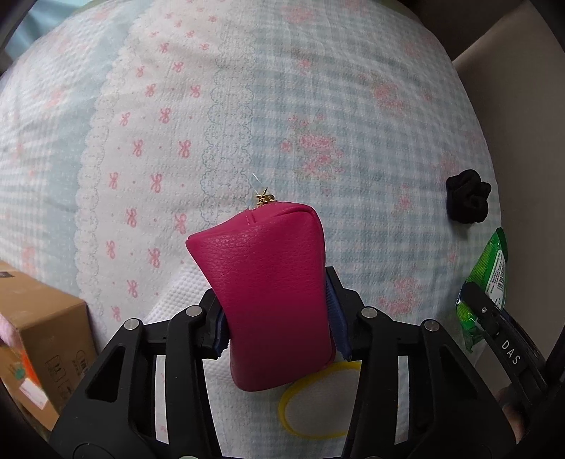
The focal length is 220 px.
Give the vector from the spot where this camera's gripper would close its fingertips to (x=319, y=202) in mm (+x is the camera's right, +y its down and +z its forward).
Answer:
(30, -46, 42)

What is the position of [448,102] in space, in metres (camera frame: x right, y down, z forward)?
(0.240, -0.164, 0.213)

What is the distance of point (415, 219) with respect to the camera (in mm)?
184

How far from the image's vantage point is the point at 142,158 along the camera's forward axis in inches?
6.13

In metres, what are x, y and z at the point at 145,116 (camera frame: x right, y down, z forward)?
(-0.128, -0.092, 0.157)

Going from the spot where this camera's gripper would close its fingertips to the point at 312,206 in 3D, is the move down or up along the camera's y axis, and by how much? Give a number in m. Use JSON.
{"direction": "up", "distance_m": 0.043}

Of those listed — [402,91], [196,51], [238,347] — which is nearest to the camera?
[238,347]

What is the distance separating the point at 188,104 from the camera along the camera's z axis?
164 mm

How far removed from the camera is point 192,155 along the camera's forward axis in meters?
0.162

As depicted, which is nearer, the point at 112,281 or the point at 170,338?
the point at 170,338

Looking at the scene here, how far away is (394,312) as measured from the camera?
0.174m

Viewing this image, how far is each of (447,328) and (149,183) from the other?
1.166ft

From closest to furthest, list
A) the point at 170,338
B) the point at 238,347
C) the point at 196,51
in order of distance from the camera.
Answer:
the point at 170,338 → the point at 238,347 → the point at 196,51

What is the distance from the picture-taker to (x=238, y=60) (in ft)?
0.564

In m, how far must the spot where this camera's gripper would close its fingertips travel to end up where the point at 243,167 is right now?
0.088

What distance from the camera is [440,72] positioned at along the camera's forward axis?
0.220 meters

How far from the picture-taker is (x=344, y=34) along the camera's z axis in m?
0.196

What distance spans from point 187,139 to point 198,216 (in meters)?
0.066

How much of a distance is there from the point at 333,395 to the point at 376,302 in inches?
3.93

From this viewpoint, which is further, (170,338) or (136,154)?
(136,154)

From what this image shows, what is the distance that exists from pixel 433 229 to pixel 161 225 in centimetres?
25.6

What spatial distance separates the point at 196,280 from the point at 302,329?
0.330 ft

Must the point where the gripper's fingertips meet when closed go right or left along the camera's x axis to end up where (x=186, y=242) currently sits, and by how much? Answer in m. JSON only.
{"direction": "left", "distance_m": 0.042}

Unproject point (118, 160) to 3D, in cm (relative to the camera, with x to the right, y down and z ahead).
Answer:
(-14.9, -5.0, 15.2)

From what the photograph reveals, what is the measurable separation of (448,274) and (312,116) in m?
0.224

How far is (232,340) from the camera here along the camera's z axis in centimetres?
8.3

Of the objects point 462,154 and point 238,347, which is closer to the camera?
point 238,347
